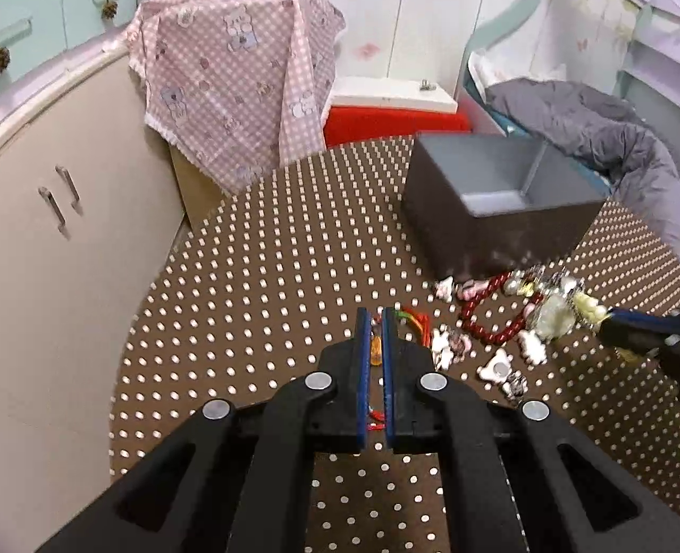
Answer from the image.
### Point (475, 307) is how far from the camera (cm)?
About 21.0cm.

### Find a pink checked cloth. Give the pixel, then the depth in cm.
(236, 78), 73.2cm

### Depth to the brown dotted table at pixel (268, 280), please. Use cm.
About 21.9cm.

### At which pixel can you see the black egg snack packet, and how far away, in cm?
Not found.

